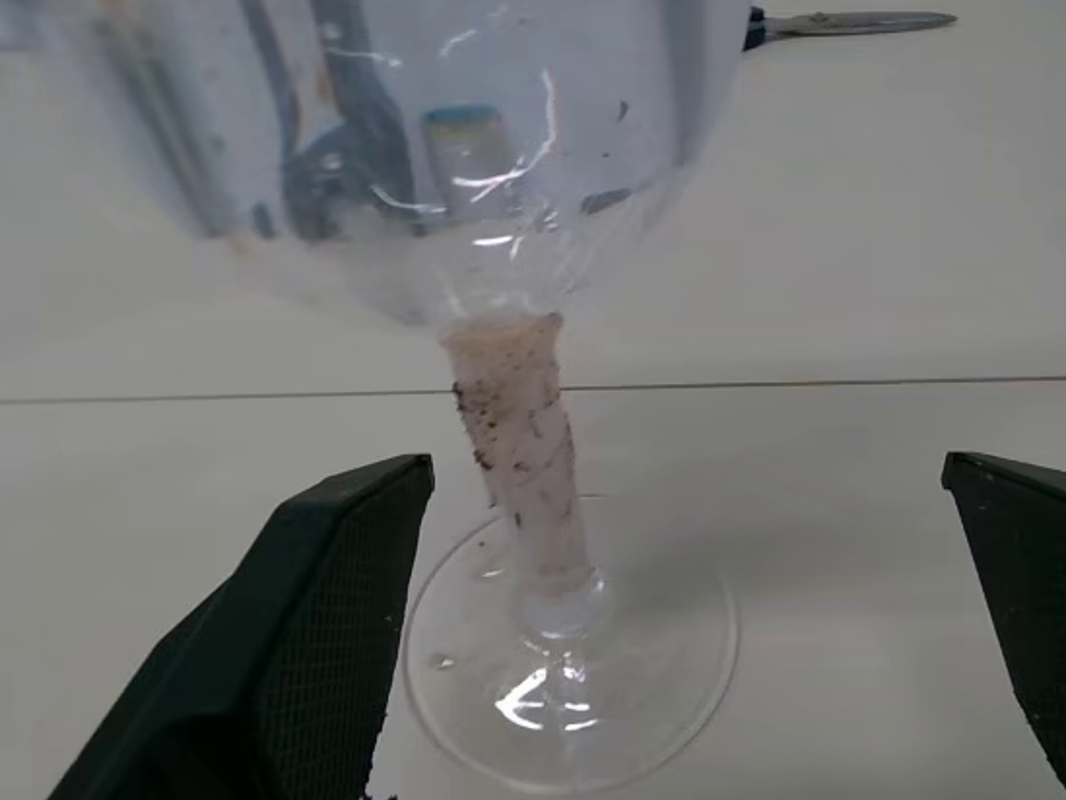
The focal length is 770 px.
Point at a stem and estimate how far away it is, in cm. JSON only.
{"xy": [519, 449], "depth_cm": 10.9}
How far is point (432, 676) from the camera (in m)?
0.163
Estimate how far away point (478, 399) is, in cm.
10.3
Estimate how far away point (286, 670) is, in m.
0.061
